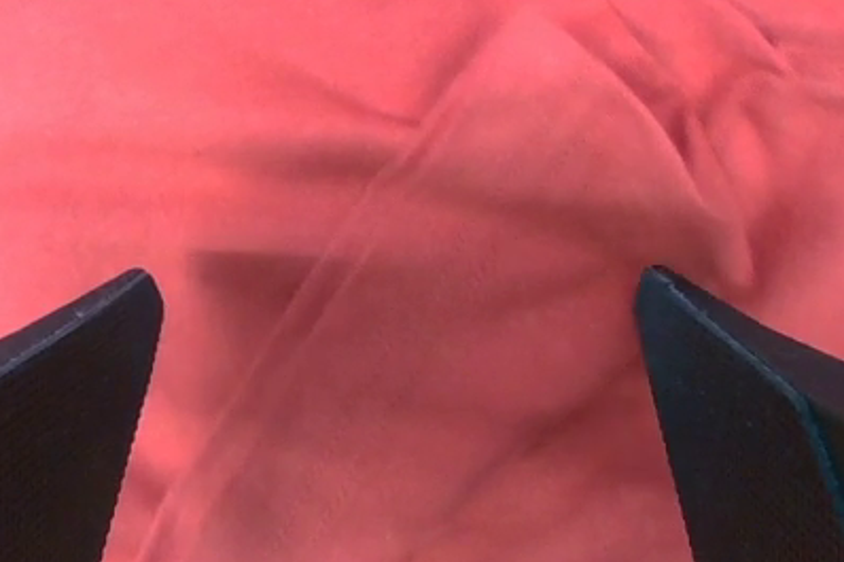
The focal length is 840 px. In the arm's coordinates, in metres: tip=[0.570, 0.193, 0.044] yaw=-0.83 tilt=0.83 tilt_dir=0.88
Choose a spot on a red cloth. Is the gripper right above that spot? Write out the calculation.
Red cloth: at (399, 3)
Going straight down, the gripper lands at: (409, 270)
Error right in the image ≈ -0.002 m
Error up in the image ≈ 0.053 m
Image right, in the arm's axes = (cos(yaw), sin(yaw)) = (cos(-0.83), sin(-0.83)) = (0.675, -0.738)
Image up, in the arm's axes = (-sin(yaw), cos(yaw)) = (0.738, 0.675)
Move = error right · image right + error up · image up = -0.002 · (0.675, -0.738) + 0.053 · (0.738, 0.675) = (0.038, 0.037) m
New position = tip + move = (0.570, 0.193) + (0.038, 0.037) = (0.608, 0.230) m
Length of the move = √(0.038² + 0.037²) = 0.053 m
Lined up (within 0.02 m)? 0.053 ≥ 0.02, so no
